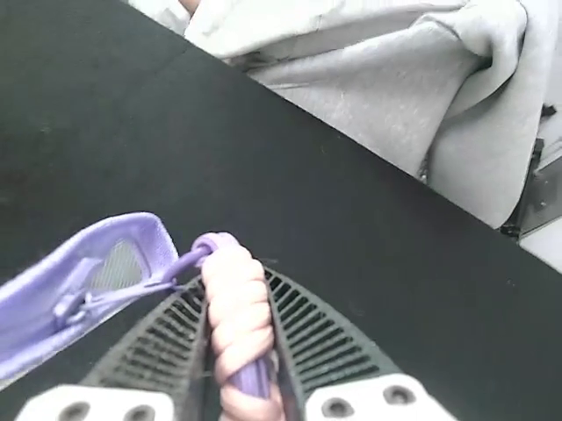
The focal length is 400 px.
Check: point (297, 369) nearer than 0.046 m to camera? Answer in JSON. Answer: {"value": false}
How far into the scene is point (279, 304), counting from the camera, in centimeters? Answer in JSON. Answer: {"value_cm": 11.5}
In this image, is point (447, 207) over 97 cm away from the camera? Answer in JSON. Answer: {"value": false}
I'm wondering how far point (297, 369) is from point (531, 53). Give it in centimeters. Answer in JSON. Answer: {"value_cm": 40.4}
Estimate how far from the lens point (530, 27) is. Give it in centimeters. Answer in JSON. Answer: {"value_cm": 35.9}
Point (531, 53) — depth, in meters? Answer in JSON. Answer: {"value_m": 0.369}
